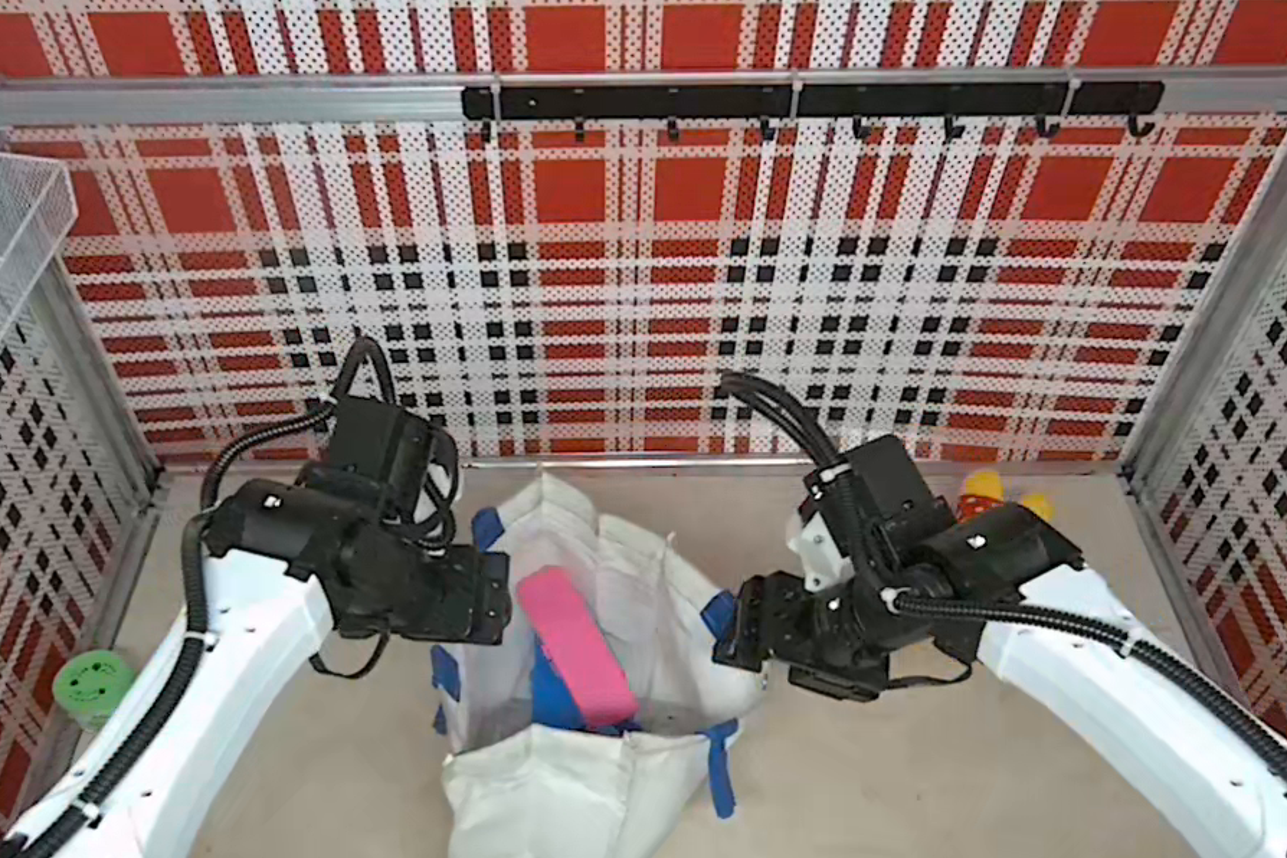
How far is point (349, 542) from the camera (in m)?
0.57
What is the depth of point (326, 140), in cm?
96.4
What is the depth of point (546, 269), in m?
1.08
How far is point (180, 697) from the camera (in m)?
0.49
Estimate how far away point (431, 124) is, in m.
0.96
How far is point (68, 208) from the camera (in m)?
0.93
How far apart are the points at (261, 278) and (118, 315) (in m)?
0.17
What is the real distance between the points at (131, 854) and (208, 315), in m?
0.80
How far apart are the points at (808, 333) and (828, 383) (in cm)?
8.1
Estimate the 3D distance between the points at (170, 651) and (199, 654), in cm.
1.7
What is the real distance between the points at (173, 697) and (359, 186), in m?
0.67
